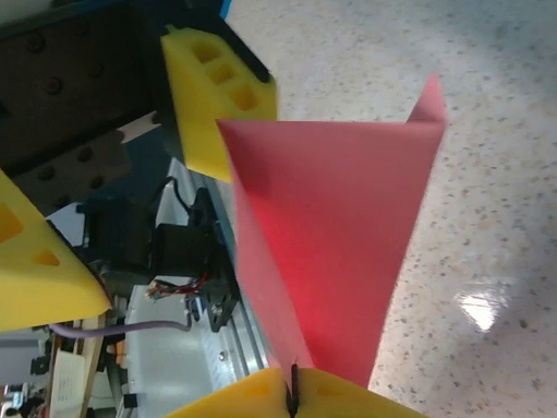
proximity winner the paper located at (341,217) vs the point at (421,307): paper located at (341,217)
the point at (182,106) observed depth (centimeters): 16.2
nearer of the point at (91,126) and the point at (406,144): point at (406,144)
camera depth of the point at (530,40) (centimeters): 19.2
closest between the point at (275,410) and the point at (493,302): point at (275,410)
